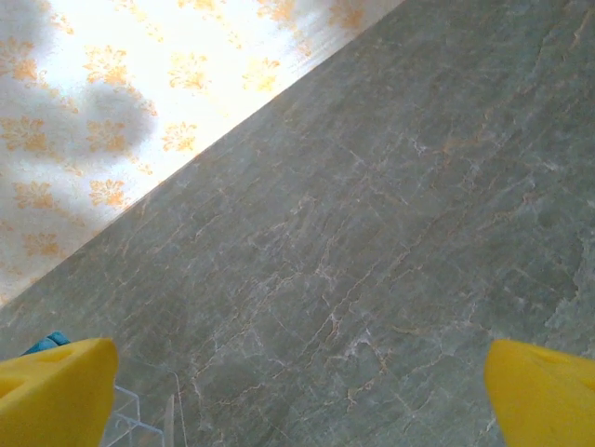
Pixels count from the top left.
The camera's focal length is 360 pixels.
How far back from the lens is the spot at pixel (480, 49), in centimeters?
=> 35.9 centimeters
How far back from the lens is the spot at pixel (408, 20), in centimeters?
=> 45.2 centimeters
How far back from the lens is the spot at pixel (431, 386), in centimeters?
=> 22.2 centimeters
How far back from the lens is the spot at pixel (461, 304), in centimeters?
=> 23.9 centimeters
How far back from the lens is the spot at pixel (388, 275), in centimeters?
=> 27.7 centimeters
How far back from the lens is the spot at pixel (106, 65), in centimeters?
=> 43.7 centimeters
